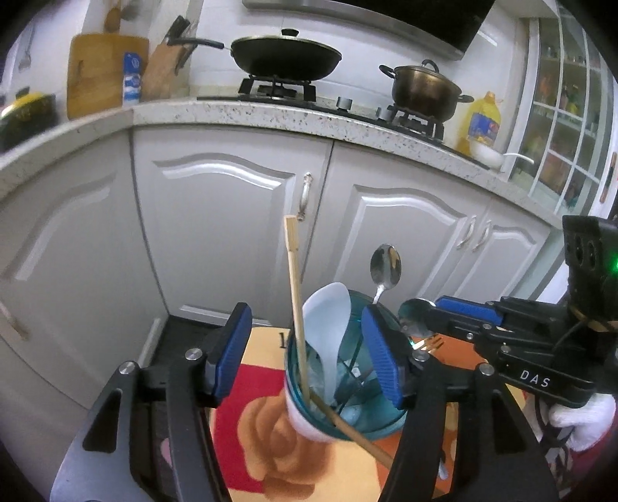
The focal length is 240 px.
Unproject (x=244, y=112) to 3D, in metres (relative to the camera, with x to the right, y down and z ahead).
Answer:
(-0.109, -0.250, 0.363)

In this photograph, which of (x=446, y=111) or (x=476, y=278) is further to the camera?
(x=476, y=278)

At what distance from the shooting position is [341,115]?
44.5cm

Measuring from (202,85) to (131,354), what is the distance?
3.377 feet

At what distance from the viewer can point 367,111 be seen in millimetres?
841

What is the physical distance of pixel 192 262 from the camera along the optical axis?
1.979 ft

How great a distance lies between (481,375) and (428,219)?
20.97 inches

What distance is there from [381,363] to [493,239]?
719 mm

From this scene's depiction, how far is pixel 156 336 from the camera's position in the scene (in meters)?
0.652

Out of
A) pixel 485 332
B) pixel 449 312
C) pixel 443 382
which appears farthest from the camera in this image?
pixel 449 312

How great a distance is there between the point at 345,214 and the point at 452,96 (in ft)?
1.742

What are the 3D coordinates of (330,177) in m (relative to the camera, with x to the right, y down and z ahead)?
(0.052, -0.154, 0.468)

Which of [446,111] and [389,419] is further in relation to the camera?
[446,111]

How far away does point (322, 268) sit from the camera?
2.028 feet

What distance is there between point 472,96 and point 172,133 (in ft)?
3.969

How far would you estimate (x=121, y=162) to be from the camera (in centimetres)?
38.0

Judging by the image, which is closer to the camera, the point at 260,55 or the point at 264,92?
the point at 260,55

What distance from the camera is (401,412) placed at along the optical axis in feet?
0.469

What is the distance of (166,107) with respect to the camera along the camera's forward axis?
0.340m

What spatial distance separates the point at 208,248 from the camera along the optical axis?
0.575m

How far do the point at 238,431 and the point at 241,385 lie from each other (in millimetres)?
60

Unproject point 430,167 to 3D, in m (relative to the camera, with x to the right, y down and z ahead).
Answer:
(0.268, -0.183, 0.438)

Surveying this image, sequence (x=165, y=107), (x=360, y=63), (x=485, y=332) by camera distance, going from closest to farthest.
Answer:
(x=485, y=332)
(x=165, y=107)
(x=360, y=63)
